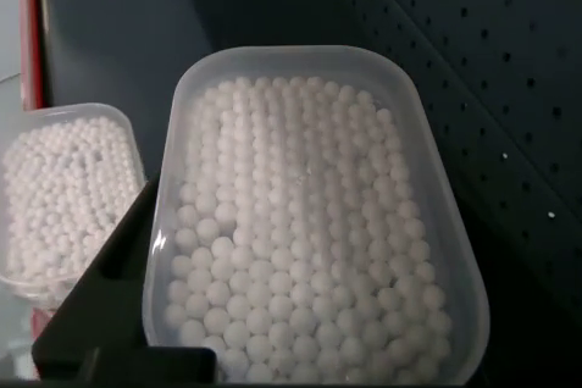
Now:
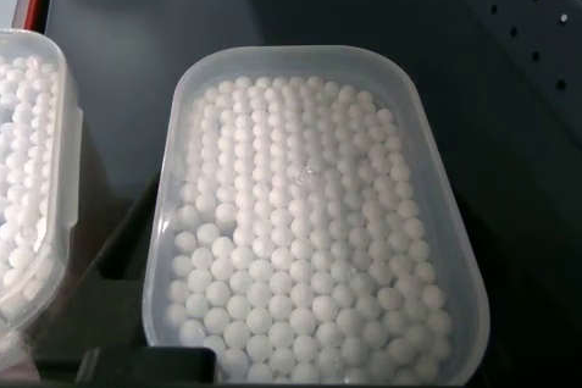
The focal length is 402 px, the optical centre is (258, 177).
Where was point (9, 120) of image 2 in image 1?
[100, 159]
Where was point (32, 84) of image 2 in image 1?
[107, 136]
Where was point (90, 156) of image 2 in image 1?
hidden
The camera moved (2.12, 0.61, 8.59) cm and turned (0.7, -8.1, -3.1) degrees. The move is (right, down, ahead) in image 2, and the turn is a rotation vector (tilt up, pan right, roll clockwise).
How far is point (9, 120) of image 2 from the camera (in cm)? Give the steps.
Match in image 1: (100, 159)
Lens distortion: small
Without the rotation = (100, 159) rotated by (-0.7, 8.1, 3.1) degrees = (164, 158)
Shift in x = 164 - 9 = 155 px
Pixels from centre = 164 - 258 = -94 px
Depth = (focal length * move right - pixels from centre * move ahead) / shift = (402 * 2.12 - (-94) * 8.59) / 155 = (852.24 - (-807.46)) / 155 = 1659.7 / 155 = 10.7 cm
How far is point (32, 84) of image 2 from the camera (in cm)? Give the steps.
Match in image 1: (107, 136)
Lens distortion: small
Without the rotation = (107, 136) rotated by (-0.7, 8.1, 3.1) degrees = (171, 136)
Shift in x = 171 - 32 = 139 px
Pixels from centre = 171 - 258 = -87 px
Depth = (focal length * move right - pixels from centre * move ahead) / shift = (402 * 2.12 - (-87) * 8.59) / 139 = (852.24 - (-747.33)) / 139 = 1599.57 / 139 = 11.5 cm
